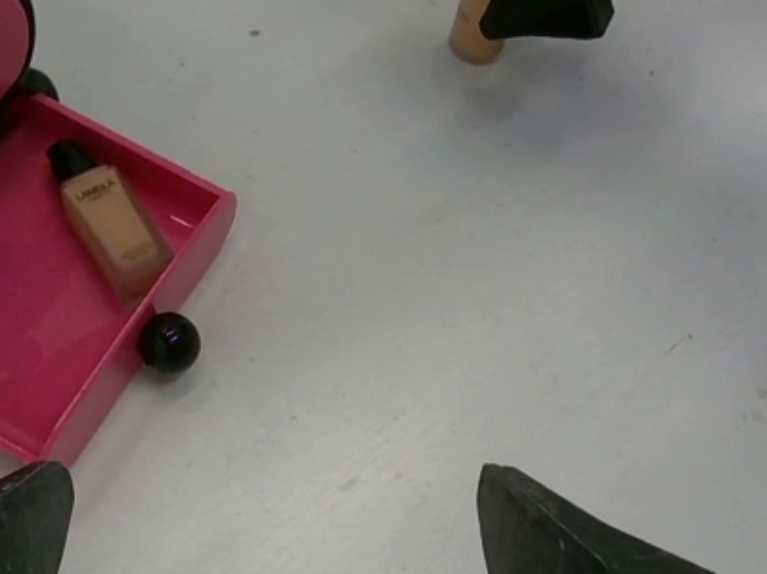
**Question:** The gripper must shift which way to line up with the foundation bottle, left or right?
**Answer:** Left!

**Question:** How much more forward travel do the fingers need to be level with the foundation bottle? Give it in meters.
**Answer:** Approx. 0.223 m.

